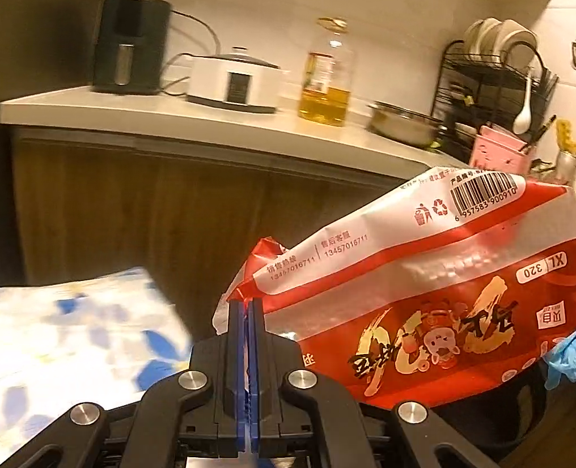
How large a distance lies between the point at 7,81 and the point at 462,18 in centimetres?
158.6

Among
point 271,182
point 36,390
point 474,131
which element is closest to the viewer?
point 36,390

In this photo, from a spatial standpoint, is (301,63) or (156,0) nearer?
(156,0)

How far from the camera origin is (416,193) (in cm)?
13.6

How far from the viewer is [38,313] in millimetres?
302

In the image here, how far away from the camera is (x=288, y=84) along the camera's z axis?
1163 mm

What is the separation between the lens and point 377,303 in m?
0.135

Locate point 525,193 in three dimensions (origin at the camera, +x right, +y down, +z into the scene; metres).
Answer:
(0.101, -0.016, 0.123)

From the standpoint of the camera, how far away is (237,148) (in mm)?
700

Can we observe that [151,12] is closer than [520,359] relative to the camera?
No

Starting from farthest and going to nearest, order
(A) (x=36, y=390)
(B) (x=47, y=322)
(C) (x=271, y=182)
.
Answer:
(C) (x=271, y=182)
(B) (x=47, y=322)
(A) (x=36, y=390)

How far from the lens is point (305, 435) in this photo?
0.069m

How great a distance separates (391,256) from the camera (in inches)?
5.28

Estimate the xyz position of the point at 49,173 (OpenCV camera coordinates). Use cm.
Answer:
(-53.5, -13.8, 64.9)

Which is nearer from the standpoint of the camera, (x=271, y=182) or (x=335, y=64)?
(x=271, y=182)

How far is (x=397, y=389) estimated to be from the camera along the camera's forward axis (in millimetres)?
129

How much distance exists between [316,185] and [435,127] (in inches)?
23.02

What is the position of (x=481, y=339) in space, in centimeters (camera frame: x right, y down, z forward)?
(8.1, 4.3, 12.5)

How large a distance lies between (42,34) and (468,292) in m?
1.010

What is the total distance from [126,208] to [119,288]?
0.389 meters

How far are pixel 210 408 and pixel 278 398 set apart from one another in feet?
0.056

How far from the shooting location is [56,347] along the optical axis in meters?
0.270

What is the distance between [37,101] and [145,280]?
1.816 ft
